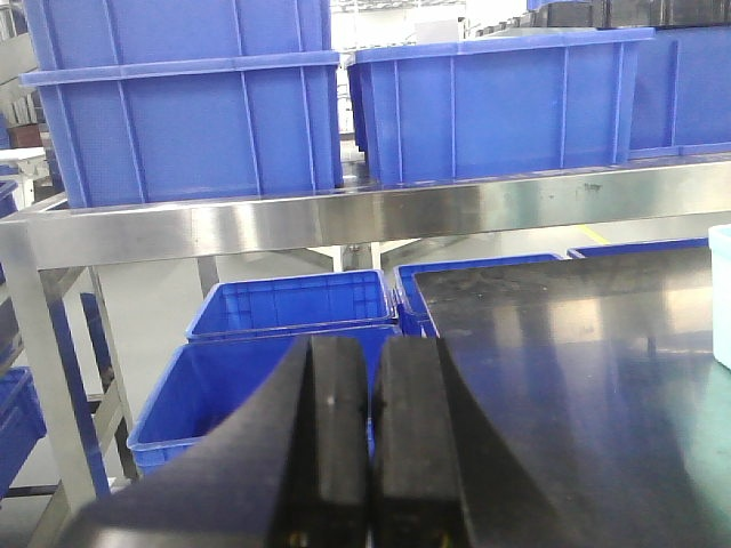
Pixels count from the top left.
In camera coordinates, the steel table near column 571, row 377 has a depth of 42.2cm.
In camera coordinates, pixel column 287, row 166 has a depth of 66.9cm.
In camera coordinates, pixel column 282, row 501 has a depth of 6.3cm.
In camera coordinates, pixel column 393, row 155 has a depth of 68.5cm.
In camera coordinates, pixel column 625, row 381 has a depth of 40.9cm.
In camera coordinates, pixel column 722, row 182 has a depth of 64.4cm.
